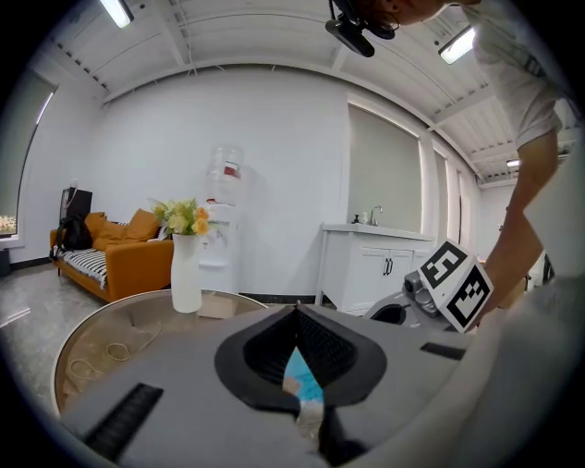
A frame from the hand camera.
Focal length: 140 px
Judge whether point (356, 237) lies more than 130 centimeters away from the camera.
No.
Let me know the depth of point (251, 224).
It's 121.6 centimeters away.
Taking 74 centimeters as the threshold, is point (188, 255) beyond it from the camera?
No.
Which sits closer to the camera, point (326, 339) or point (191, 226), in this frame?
Going with point (326, 339).
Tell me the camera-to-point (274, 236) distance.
Roughly 125.0 centimeters.
